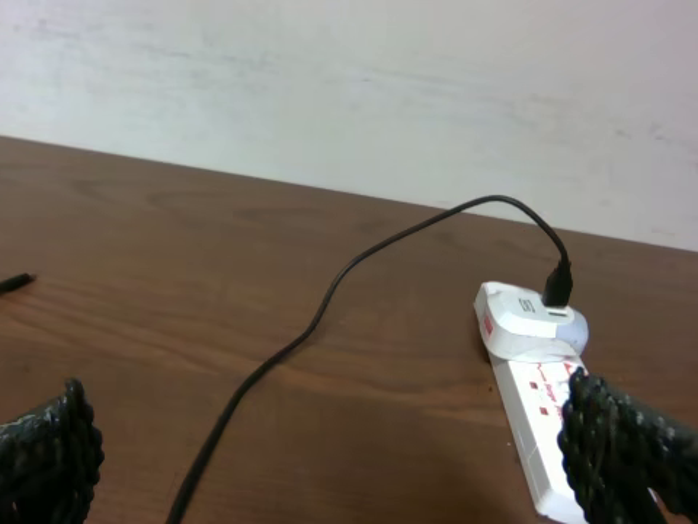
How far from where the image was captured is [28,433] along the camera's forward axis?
2.96 inches

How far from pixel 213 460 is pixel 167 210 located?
12.51 inches

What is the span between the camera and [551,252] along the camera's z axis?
541mm

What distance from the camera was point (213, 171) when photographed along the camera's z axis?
60.7cm

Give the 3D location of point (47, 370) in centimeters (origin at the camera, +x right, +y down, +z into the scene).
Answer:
(-19.8, 7.1, 29.6)

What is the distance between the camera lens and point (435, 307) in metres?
0.418

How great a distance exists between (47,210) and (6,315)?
174 mm

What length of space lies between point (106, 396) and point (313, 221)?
0.966 ft

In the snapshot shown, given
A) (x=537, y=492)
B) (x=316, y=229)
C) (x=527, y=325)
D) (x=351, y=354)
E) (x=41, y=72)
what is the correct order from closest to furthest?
(x=537, y=492), (x=527, y=325), (x=351, y=354), (x=316, y=229), (x=41, y=72)

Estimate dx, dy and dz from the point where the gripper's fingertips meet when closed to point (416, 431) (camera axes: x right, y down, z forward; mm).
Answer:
(48, 73, 206)

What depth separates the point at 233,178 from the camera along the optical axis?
23.52 inches

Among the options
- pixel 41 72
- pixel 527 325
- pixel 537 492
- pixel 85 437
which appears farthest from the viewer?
pixel 41 72

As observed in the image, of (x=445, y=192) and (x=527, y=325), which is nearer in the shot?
(x=527, y=325)

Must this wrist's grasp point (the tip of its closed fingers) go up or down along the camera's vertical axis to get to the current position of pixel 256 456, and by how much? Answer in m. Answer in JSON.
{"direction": "down", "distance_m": 0.077}

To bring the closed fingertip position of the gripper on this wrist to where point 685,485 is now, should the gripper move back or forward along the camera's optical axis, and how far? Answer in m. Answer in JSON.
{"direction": "back", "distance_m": 0.028}

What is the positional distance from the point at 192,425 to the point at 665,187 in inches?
23.93

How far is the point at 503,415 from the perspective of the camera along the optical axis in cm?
32.3

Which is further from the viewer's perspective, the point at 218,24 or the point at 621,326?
the point at 218,24

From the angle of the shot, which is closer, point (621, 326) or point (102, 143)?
point (621, 326)

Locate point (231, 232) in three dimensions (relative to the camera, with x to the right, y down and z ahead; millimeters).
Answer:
(-121, -31, 482)

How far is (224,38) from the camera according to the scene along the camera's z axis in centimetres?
52.8

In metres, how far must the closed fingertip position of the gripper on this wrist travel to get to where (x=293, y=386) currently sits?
0.231

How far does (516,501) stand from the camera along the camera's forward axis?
0.269m

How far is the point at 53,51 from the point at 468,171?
52.8 cm

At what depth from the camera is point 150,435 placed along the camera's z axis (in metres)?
0.268

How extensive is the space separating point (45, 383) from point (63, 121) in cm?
43.4

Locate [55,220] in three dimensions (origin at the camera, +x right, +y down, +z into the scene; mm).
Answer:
(-293, -41, 452)
